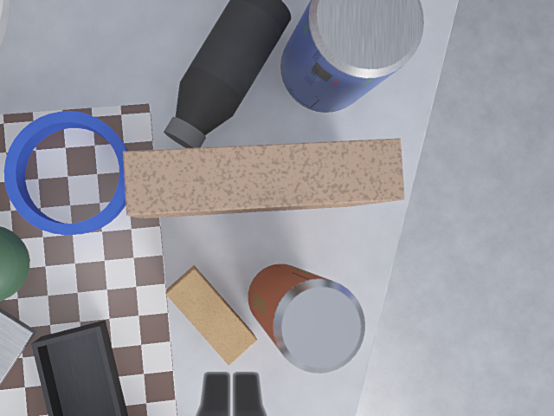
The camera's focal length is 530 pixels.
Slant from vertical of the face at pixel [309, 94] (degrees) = 0
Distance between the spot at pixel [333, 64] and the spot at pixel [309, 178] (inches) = 2.9
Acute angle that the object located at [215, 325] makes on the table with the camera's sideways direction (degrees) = 49
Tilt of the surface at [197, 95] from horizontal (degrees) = 27
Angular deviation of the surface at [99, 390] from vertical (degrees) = 90
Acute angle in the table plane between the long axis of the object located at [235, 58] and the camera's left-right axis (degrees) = 59
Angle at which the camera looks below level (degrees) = 80
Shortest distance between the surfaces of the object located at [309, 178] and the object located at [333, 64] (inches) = 1.6
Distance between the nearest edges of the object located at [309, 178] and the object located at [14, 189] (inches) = 0.2
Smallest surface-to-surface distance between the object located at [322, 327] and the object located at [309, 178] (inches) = 1.7
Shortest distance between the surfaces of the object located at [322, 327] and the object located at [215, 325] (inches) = 0.3
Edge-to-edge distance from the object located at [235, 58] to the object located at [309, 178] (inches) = 0.4
